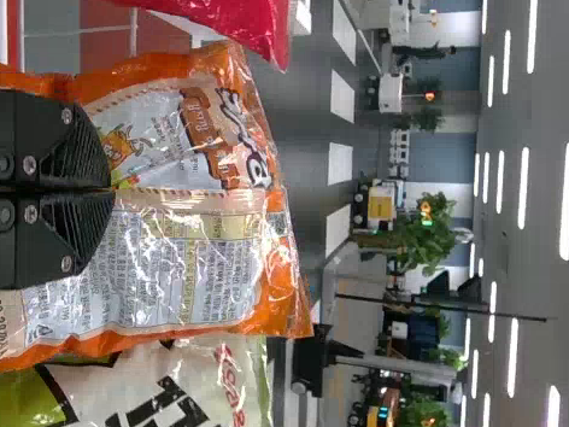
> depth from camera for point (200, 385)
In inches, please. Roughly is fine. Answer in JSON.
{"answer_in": 10}
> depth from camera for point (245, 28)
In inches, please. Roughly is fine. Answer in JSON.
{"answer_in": 8}
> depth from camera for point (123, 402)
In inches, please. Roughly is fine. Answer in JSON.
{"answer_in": 9}
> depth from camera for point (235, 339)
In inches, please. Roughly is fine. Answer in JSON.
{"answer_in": 11}
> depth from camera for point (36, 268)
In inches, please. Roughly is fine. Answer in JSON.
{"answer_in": 5}
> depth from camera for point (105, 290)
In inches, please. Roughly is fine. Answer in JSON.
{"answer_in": 7}
